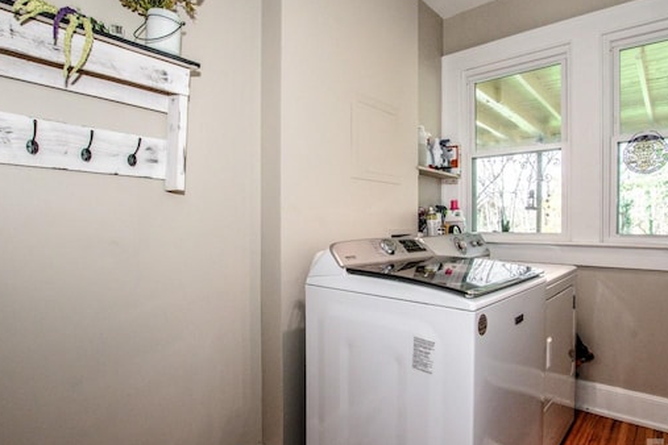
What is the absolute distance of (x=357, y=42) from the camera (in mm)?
1963

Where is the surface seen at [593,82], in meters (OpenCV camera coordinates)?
(1.57, -0.85, 2.22)

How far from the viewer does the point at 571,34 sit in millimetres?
2300

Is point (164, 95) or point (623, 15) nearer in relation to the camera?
point (164, 95)

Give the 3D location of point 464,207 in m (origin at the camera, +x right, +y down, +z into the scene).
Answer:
(0.97, -0.11, 2.75)

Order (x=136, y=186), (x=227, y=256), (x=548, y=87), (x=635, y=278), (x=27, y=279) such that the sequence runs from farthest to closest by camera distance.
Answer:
(x=548, y=87)
(x=635, y=278)
(x=227, y=256)
(x=136, y=186)
(x=27, y=279)

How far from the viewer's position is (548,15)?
7.94 ft

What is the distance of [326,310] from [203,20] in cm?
123

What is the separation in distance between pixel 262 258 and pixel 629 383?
2218 mm

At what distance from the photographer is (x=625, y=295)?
2104 mm

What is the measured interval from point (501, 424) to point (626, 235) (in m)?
1.67

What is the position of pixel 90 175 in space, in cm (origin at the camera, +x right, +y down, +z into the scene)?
(-76, -14, 126)

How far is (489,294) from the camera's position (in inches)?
44.0

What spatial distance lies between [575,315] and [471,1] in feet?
7.28

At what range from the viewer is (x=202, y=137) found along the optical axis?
153cm

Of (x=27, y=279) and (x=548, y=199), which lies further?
(x=548, y=199)

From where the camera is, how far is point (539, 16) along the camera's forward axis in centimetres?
246

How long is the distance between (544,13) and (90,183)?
274 cm

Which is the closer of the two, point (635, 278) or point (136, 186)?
point (136, 186)

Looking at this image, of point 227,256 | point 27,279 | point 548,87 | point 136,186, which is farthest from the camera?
point 548,87

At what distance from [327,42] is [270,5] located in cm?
28

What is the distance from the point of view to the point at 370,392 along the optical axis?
1269 millimetres

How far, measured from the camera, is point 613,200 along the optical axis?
2176 millimetres
